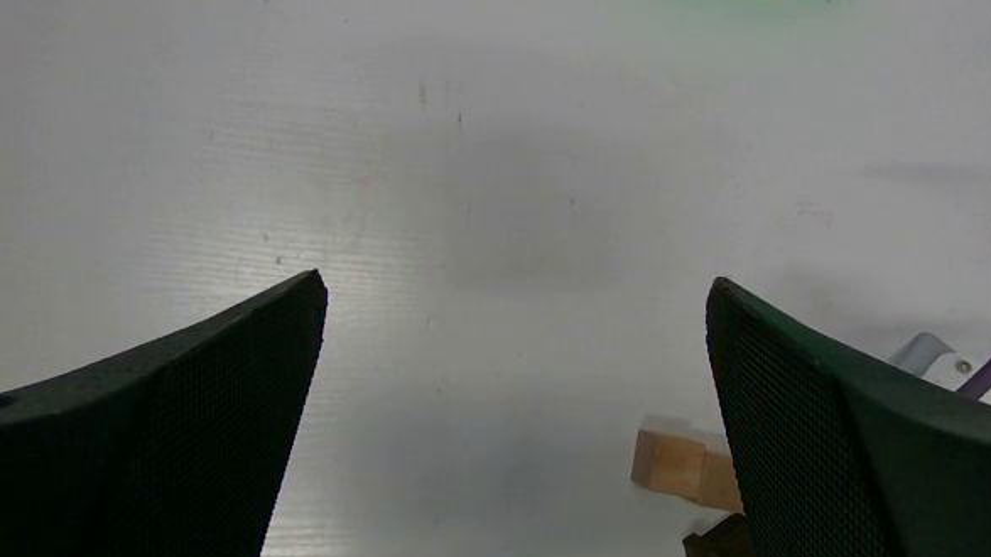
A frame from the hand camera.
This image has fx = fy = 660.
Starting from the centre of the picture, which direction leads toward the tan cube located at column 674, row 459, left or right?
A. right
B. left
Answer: A. right
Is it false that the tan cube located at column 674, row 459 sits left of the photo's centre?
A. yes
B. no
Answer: A. yes
